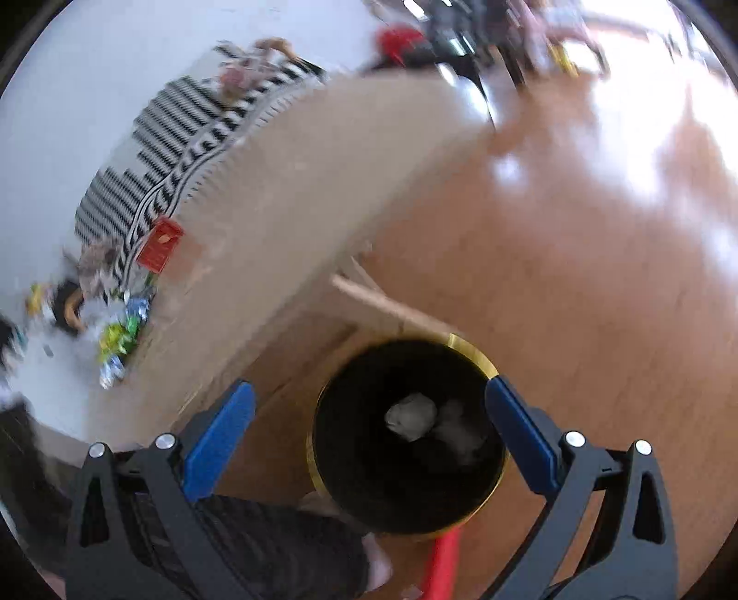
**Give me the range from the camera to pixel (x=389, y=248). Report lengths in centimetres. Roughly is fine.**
Approximately 78 centimetres.

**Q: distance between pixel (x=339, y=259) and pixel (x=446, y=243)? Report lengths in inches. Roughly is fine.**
That's roughly 23 inches.

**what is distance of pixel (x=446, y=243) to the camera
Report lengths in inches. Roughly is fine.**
I'd say 28 inches.

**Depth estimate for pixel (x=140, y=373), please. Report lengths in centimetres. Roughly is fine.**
Maybe 28 centimetres.

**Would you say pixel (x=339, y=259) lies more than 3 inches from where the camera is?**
yes

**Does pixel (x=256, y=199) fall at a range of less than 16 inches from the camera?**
yes

